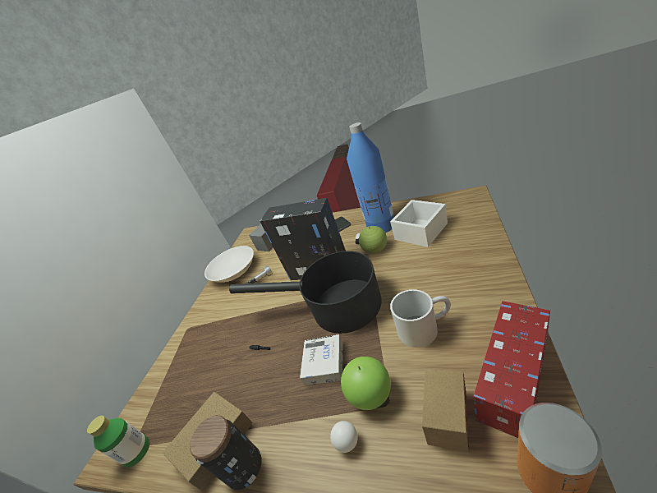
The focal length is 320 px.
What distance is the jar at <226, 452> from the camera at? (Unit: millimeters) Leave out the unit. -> 458
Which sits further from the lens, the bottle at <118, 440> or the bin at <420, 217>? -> bin
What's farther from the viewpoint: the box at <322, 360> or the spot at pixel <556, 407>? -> box at <322, 360>
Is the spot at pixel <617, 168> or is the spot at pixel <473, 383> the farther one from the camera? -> spot at pixel <617, 168>
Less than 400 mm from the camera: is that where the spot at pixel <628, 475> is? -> no
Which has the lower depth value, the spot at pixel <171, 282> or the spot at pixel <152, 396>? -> spot at pixel <152, 396>
